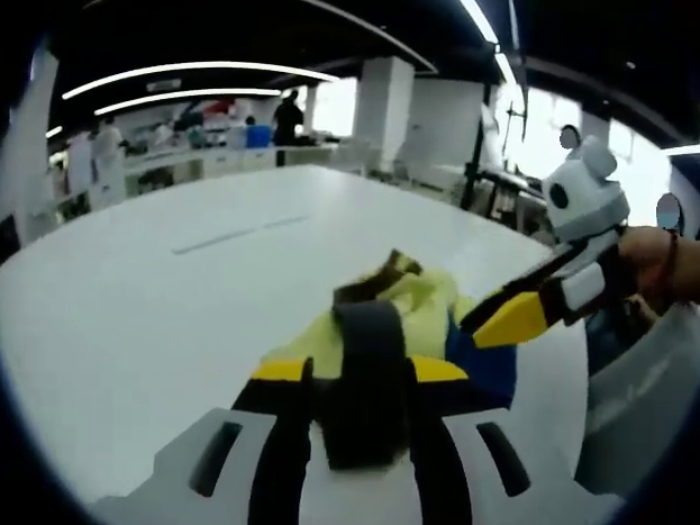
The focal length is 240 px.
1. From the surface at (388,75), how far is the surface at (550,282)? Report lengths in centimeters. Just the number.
481.3
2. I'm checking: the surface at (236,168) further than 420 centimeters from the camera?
no
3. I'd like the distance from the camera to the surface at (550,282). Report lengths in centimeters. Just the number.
10.7
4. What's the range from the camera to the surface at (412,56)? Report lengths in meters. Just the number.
3.175
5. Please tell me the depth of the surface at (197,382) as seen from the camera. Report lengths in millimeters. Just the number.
154
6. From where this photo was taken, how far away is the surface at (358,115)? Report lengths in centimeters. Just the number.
418.0
